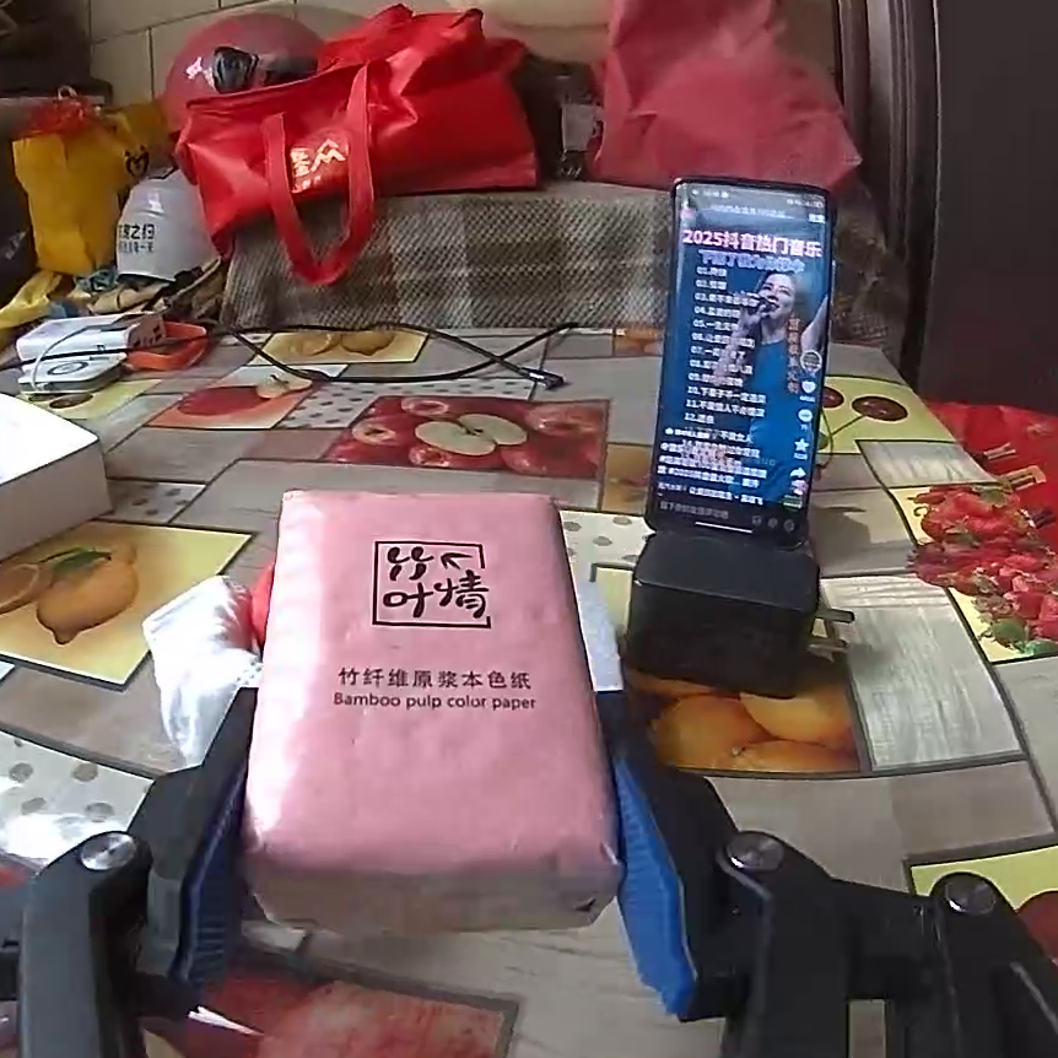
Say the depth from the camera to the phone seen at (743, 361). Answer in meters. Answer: Maybe 0.300 m.
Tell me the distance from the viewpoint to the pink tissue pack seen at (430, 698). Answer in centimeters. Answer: Approximately 10.1 cm.
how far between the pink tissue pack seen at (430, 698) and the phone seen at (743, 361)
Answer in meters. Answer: The distance is about 0.256 m.
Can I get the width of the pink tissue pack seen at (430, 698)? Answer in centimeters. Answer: I'd estimate 4.8 cm.
